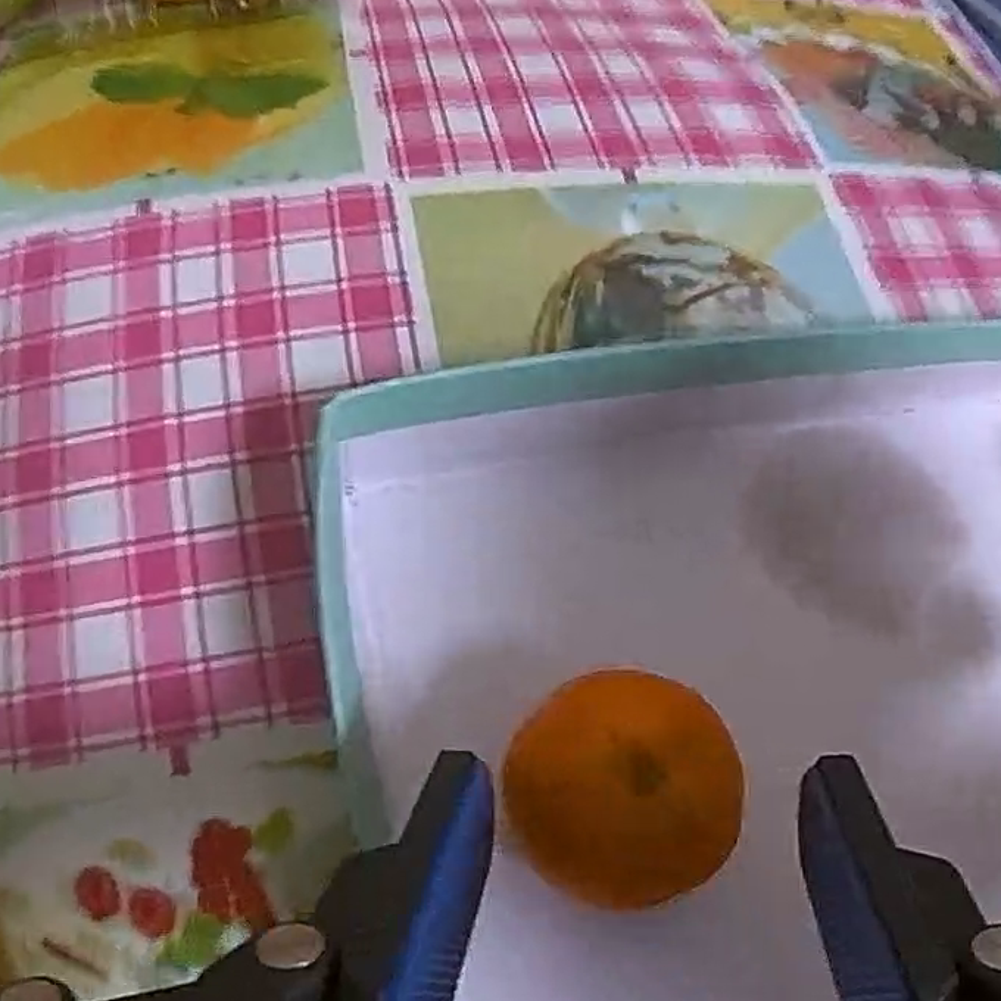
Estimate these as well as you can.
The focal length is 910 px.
<question>If air were blown at the white tray near (903,546) from the outside inward toward the photo's middle, which way would the white tray near (903,546) be pushed, left or right?
[a] right [b] left</question>
<answer>[b] left</answer>
<question>Does moving the white tray near (903,546) to the image centre require increasing its x-coordinate?
[a] no [b] yes</question>
<answer>[a] no</answer>
